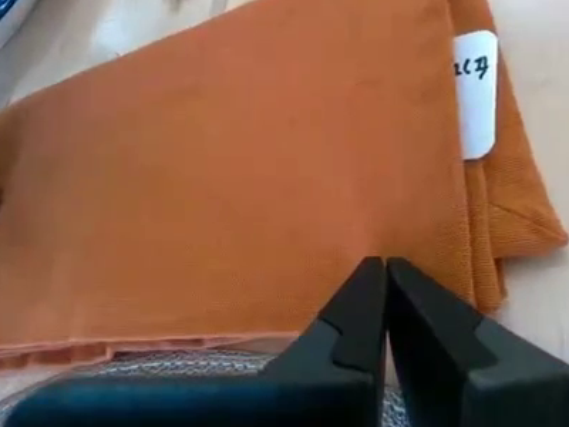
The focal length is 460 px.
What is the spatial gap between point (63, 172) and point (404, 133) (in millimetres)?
143

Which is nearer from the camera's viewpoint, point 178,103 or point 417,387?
point 417,387

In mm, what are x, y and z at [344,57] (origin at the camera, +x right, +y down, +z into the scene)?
(19, -50, 144)

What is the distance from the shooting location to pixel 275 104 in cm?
15.3

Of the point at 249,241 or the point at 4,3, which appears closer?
the point at 249,241

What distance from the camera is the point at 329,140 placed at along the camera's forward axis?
136 mm

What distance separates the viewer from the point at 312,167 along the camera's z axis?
0.136 m

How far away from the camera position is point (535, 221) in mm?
101

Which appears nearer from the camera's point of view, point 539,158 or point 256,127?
point 539,158

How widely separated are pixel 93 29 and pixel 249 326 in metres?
0.201

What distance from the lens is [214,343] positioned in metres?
0.134

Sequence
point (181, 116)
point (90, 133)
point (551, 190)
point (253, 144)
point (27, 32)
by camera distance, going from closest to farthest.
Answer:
point (551, 190) < point (253, 144) < point (181, 116) < point (90, 133) < point (27, 32)

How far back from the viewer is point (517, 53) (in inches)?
4.96

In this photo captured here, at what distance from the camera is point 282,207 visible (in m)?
0.137

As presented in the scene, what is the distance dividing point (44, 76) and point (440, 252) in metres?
0.235

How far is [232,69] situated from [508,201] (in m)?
0.108

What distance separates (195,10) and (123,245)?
0.116 meters

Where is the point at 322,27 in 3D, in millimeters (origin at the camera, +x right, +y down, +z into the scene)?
(13, -63, 154)

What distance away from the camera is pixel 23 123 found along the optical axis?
0.730 ft

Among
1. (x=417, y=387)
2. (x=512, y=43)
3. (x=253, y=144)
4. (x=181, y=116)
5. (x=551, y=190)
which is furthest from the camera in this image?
(x=181, y=116)

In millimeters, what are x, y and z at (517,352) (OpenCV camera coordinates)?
(32, 19, 60)

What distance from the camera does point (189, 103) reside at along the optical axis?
17.4 cm

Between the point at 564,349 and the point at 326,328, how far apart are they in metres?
0.060
